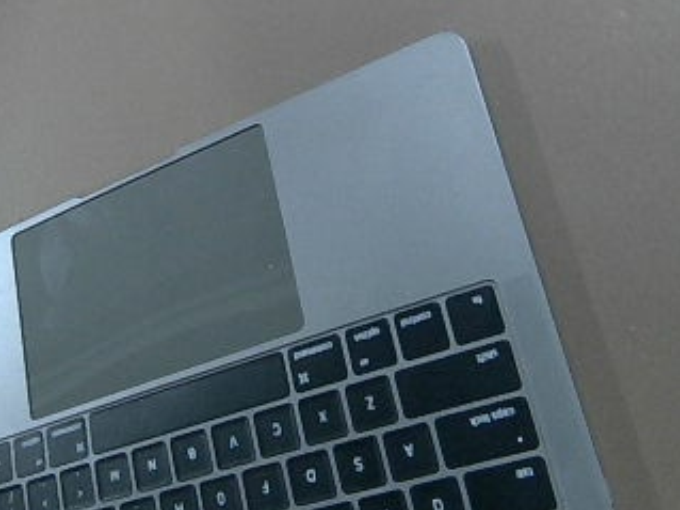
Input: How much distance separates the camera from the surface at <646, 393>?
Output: The camera is 315 millimetres from the surface at <646, 393>.
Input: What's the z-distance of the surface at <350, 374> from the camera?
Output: Its depth is about 349 millimetres.
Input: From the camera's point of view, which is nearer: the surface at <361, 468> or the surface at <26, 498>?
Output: I'd say the surface at <361, 468>.
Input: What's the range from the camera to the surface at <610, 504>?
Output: About 307 millimetres.
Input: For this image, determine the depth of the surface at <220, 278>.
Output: That's 380 millimetres.
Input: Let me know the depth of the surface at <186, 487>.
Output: It's 371 millimetres away.
